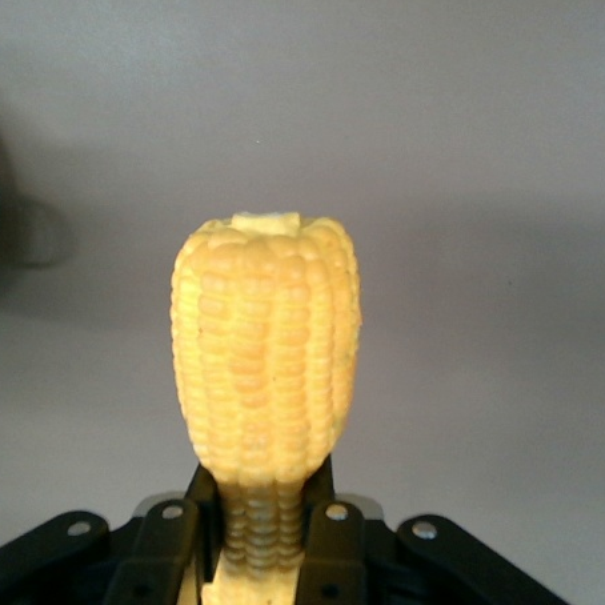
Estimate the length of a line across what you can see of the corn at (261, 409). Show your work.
Actual size ~ 4.2 cm
Edge pixels: (181, 409), (348, 409)
Size in the image = 348 - 181 = 167 px
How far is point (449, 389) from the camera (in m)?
0.538
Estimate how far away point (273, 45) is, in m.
0.447
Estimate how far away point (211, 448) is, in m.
0.129
